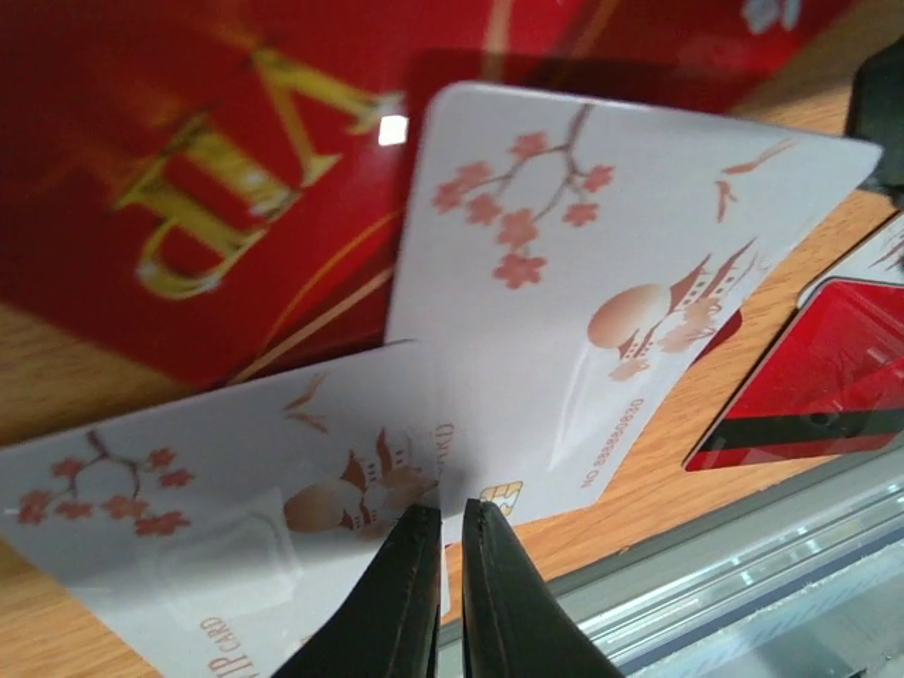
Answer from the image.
Q: If a sideways scanning beam hits the bowed red card located at (202, 187) after the red VIP card located at (824, 394), is it travelling toward the right or left?
A: left
Q: If a caption for this image read 'the red VIP card located at (824, 394) is on the right, the bowed red card located at (202, 187) is on the left', would the caption contain an error?
A: no
Q: When a scanner sweeps this picture from top to bottom, does it reach the red VIP card located at (824, 394) earlier than the bowed red card located at (202, 187)?
A: no
Q: Trimming the picture strip by strip from its bottom, does the red VIP card located at (824, 394) survive longer than the bowed red card located at (202, 187)?
A: no
